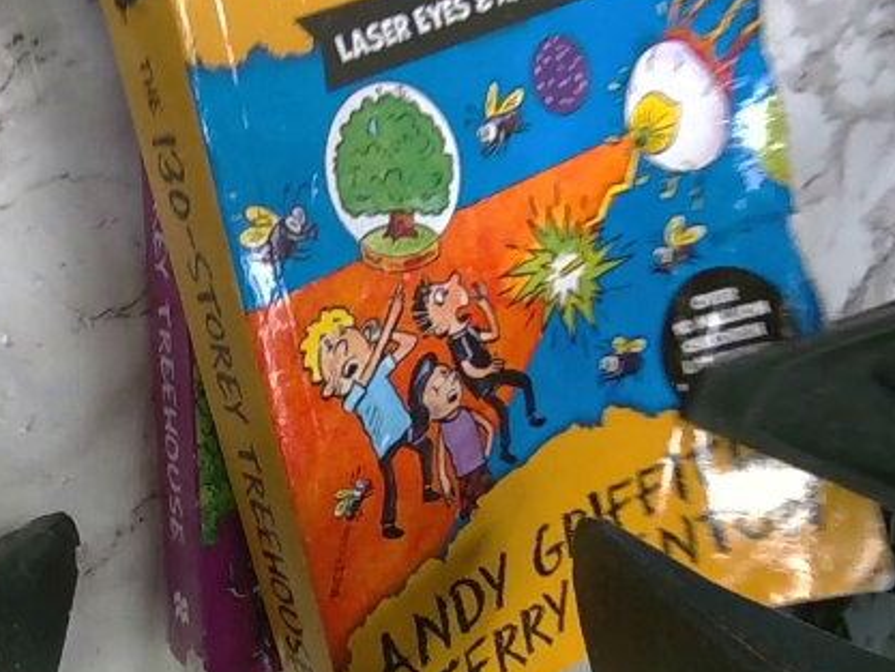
Query: Two claims: the purple book at (217, 625) is to the left of the yellow book at (466, 153), or the purple book at (217, 625) is to the right of the yellow book at (466, 153), from the camera's view. Which direction appears in the false claim: left or right?
A: right
B: left
Result: A
Query: To approach the yellow book at (466, 153) from the side facing the purple book at (217, 625), do I come in from the right or left, in the camera view?
A: left
B: right
Result: A
